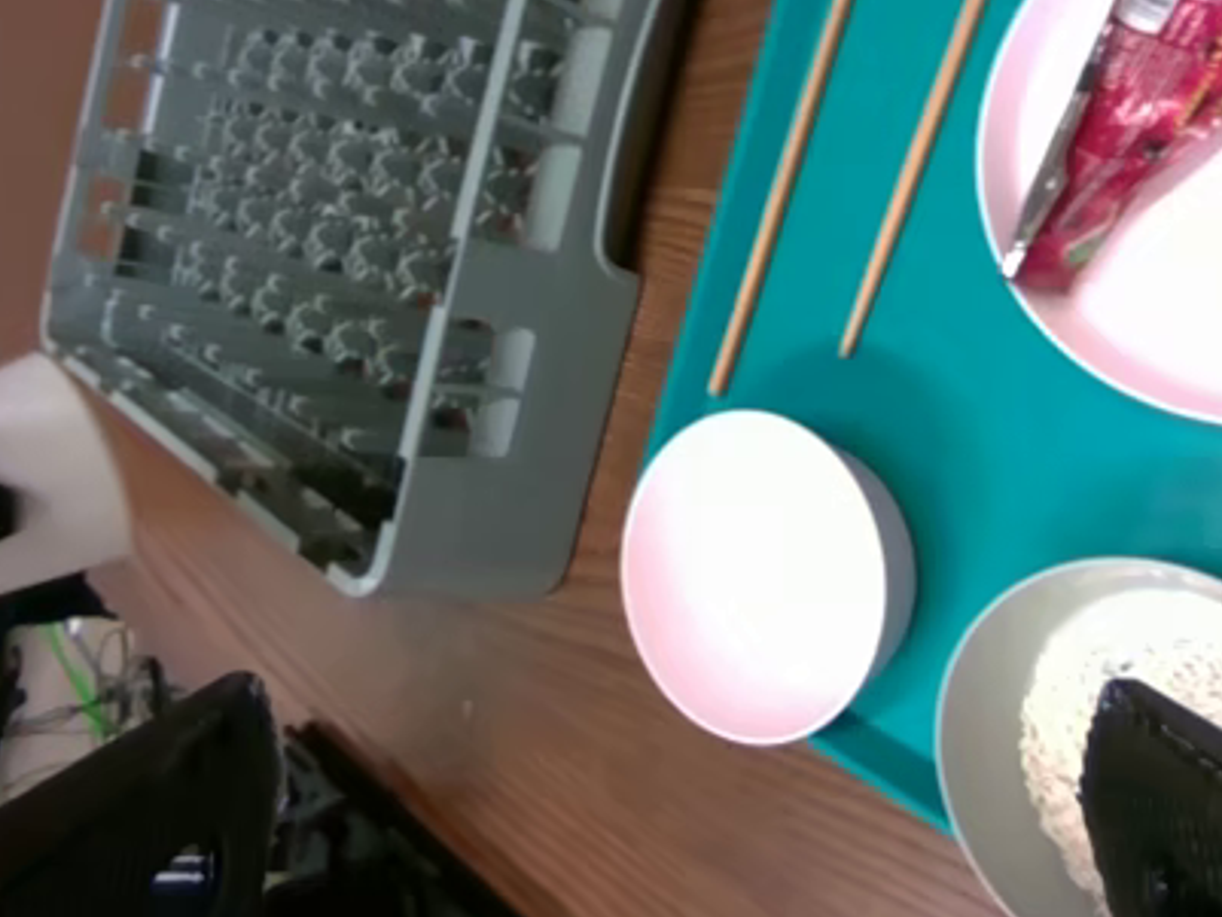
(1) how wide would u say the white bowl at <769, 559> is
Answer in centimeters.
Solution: 11.6
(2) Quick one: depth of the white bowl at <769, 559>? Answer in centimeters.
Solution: 38.5
